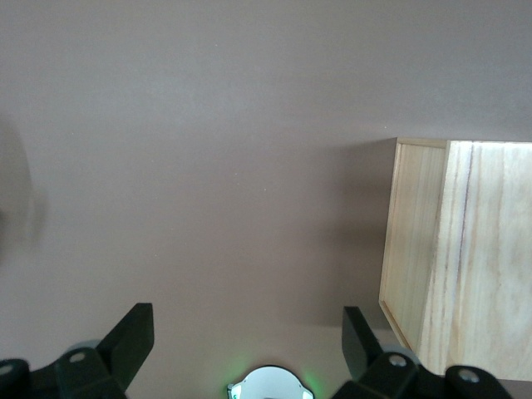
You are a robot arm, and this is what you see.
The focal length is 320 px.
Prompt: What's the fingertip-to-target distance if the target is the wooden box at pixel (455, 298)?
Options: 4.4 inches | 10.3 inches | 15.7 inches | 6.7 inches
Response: 15.7 inches

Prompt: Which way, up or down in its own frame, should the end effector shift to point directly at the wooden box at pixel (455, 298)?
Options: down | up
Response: down

